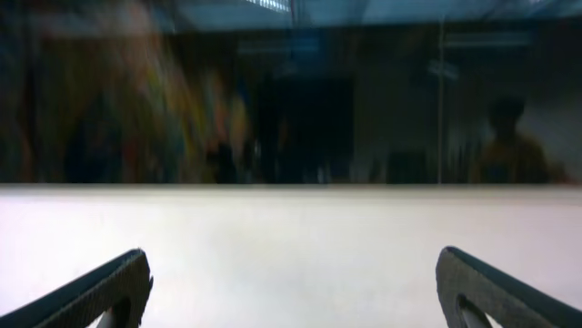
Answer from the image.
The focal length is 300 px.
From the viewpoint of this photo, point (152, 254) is 0.776 meters away.
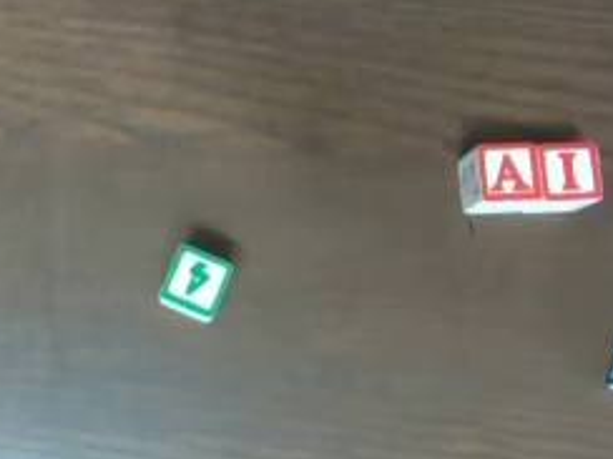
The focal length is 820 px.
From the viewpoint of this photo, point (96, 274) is 0.425 meters away.
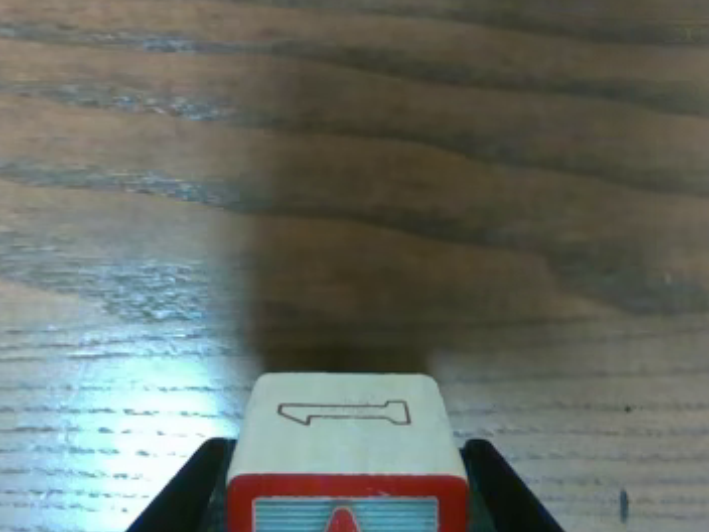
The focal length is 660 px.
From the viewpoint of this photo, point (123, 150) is 0.112 meters away.
